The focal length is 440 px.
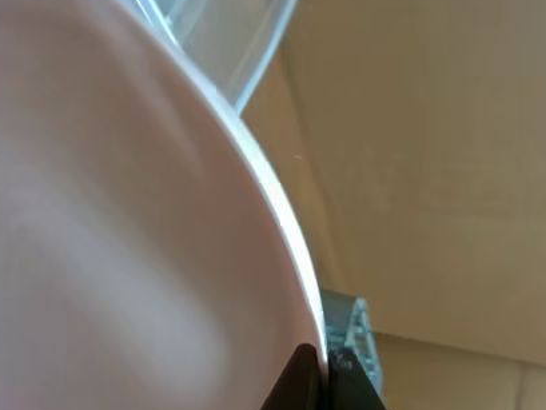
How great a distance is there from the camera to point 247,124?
1.741 feet

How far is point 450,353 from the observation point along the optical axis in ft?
3.916

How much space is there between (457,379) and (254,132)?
101.0cm

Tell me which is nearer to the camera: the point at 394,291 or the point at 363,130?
the point at 363,130

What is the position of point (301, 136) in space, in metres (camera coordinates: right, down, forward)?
(0.045, -0.107, 0.683)

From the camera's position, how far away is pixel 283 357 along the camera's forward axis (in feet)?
0.339

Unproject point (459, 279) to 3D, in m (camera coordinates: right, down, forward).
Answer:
(0.400, 0.160, 0.886)

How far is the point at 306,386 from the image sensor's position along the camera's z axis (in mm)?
71

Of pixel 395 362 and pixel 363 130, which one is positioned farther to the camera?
pixel 395 362

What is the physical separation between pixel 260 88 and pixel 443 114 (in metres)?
0.249

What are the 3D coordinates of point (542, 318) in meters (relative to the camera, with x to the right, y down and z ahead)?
(0.602, 0.254, 0.899)

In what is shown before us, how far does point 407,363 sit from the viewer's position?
1222 mm

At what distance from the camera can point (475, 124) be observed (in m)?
0.566

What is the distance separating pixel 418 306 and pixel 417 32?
748mm

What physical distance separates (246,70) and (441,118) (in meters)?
0.354

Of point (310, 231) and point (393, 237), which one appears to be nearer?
point (310, 231)

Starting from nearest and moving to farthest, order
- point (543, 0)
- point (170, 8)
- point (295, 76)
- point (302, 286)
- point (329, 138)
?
point (302, 286)
point (170, 8)
point (543, 0)
point (295, 76)
point (329, 138)

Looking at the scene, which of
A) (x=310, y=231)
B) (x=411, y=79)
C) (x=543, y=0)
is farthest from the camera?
(x=310, y=231)

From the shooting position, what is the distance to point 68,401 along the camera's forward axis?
127 mm

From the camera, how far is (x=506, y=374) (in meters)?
1.126

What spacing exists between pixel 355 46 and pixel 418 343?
0.974 m

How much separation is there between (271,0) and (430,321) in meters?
0.963

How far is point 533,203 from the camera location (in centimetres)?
63.9
